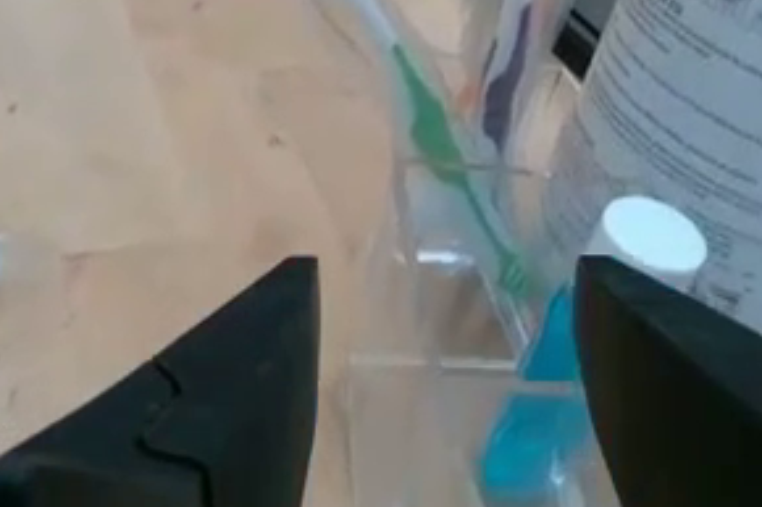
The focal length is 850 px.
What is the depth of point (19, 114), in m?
0.324
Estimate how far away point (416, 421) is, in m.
0.244
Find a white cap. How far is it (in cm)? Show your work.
Pixel: (650, 235)
Opposite edges: (600, 219), (705, 259)
Size in pixels = sqrt((705 - 600)^2 + (259 - 219)^2) = 112 px
Physical size ≈ 2.2 cm
Depth = focal length * physical size / size in pixels = 850 * 2.2 / 112 = 16.7 cm
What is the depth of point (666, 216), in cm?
18.0
